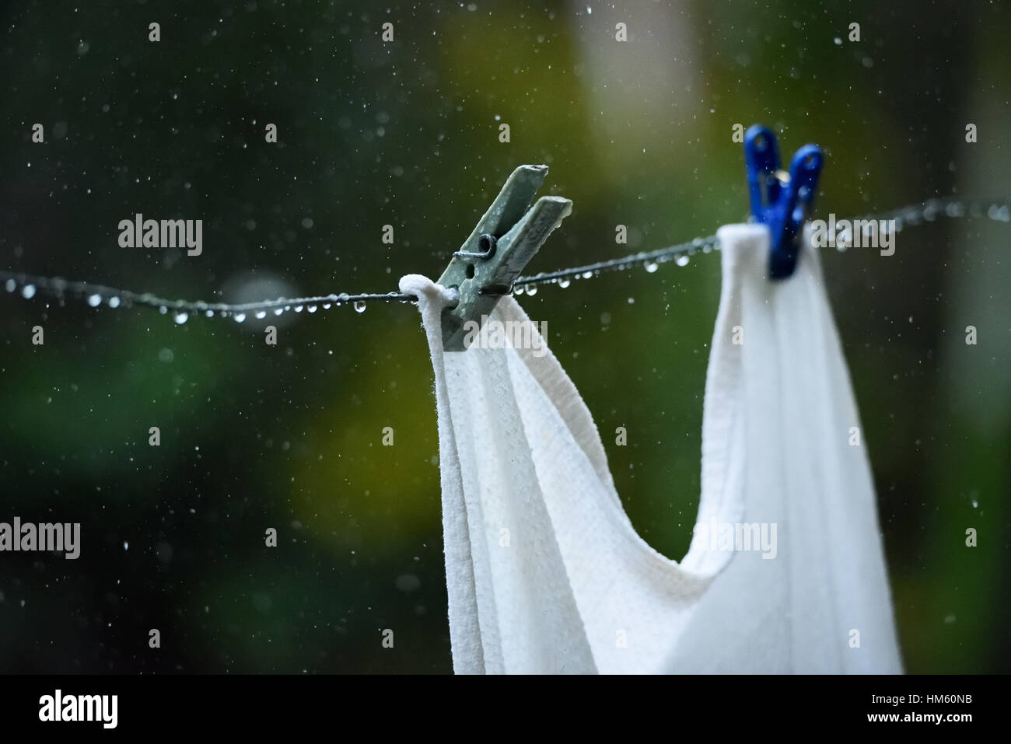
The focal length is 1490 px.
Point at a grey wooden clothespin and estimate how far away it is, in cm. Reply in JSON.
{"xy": [498, 249], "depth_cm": 59.3}
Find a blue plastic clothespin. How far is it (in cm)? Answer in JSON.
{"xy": [781, 193], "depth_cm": 55.4}
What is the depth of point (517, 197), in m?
0.59
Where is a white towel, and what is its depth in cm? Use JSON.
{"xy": [752, 484], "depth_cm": 58.2}
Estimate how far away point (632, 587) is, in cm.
63.2
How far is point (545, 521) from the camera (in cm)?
63.2
